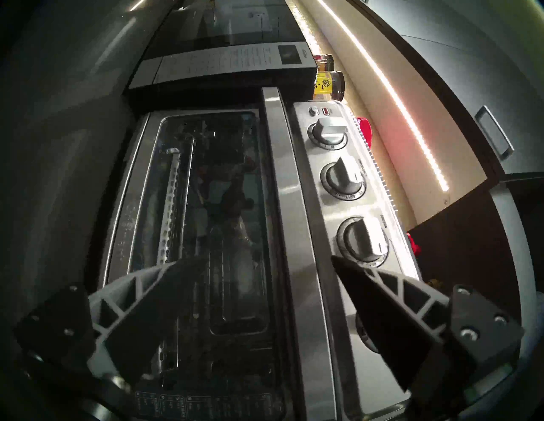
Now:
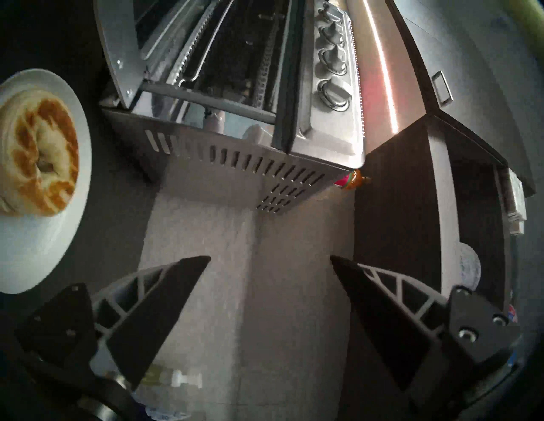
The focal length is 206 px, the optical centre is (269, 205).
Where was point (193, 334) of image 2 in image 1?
out of view
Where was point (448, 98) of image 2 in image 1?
[507, 148]
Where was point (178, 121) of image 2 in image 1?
out of view
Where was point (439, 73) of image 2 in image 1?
[484, 109]
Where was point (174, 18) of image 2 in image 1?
hidden
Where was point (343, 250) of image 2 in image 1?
hidden
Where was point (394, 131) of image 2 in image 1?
[445, 191]
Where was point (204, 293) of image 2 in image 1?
out of view
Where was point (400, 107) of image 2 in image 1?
[445, 161]
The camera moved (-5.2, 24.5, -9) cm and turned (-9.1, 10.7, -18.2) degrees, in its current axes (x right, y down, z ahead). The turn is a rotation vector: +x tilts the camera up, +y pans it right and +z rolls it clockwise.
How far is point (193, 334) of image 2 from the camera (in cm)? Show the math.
Same point in image 1: out of view, so can't triangulate
Depth by eye ≈ 48.0 cm
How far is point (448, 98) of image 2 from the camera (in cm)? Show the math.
Same point in image 1: (507, 148)
Lens distortion: too large to triangulate
Depth by eye ≈ 42.1 cm
